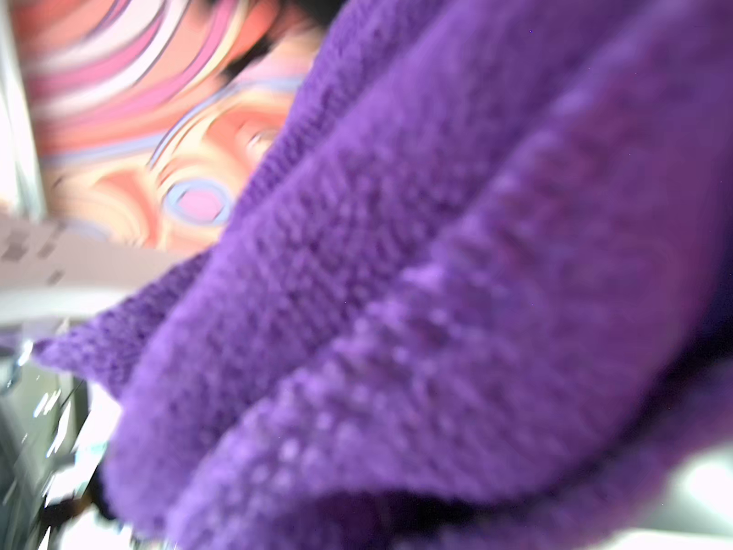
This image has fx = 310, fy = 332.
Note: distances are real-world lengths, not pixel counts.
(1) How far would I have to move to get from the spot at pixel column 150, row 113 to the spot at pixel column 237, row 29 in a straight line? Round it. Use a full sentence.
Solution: Measured in 3D, the distance from the spot at pixel column 150, row 113 to the spot at pixel column 237, row 29 is 0.19m.
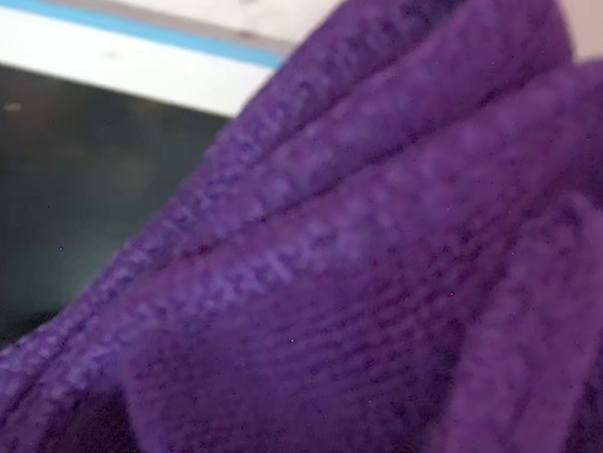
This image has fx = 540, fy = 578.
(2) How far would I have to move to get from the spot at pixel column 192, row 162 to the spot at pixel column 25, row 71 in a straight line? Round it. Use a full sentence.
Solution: Measured in 3D, the distance from the spot at pixel column 192, row 162 to the spot at pixel column 25, row 71 is 0.04m.
